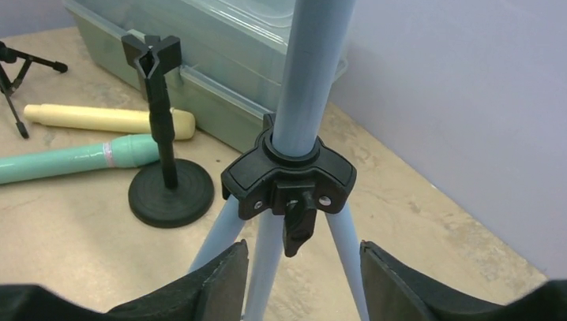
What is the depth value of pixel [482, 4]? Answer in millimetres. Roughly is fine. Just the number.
410
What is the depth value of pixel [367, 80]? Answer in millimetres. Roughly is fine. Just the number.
594
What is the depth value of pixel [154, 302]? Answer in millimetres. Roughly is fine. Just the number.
77
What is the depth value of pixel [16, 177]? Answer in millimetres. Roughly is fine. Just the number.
448
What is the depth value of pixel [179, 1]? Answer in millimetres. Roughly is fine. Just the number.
437
